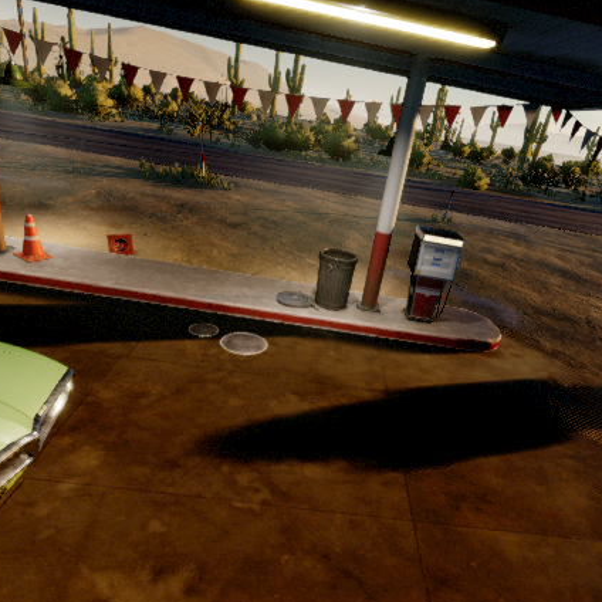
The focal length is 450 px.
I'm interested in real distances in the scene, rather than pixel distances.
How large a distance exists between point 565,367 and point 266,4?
7153 mm

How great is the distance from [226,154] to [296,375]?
19.7 m

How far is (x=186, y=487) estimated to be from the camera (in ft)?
13.3

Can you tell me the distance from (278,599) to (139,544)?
3.81 feet

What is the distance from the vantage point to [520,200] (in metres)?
24.3

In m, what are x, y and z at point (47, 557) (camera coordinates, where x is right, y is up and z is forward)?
(-1.82, -1.86, 3.32)

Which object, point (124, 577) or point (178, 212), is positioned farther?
point (178, 212)

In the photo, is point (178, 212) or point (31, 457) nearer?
point (31, 457)

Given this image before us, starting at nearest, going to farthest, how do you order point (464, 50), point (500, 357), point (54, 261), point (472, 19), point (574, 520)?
point (574, 520) → point (472, 19) → point (464, 50) → point (500, 357) → point (54, 261)

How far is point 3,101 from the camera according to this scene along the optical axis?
29821 millimetres

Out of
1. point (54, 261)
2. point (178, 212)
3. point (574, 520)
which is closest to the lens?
point (574, 520)

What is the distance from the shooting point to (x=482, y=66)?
21.2 ft

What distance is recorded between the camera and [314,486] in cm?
421

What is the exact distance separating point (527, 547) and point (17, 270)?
7843mm

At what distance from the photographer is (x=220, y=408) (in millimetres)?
5174

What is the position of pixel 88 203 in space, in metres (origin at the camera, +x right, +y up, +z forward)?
(-5.17, 2.34, 12.00)

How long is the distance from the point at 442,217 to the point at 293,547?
46.3 ft

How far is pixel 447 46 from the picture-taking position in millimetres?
6416

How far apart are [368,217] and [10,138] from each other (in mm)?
13463

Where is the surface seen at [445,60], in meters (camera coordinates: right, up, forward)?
(2.07, 3.39, 6.59)

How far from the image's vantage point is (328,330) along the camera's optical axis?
7453 mm

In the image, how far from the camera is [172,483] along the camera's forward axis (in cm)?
407

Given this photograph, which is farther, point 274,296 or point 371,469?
point 274,296
